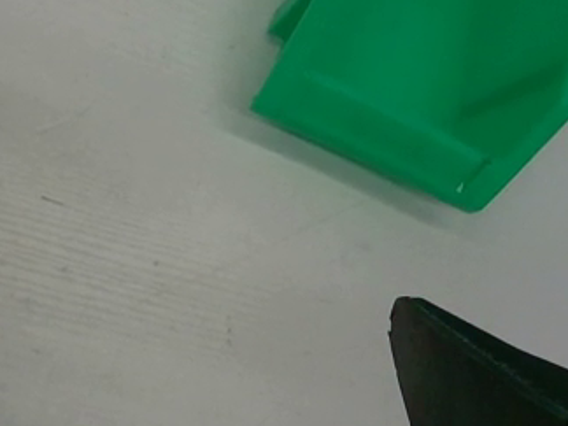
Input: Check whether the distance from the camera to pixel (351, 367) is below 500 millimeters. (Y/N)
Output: Y.
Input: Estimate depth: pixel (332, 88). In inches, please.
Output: Around 11.4 inches.
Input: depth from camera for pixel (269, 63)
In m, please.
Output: Around 0.331 meters.
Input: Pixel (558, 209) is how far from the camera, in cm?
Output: Around 37.8 centimeters.
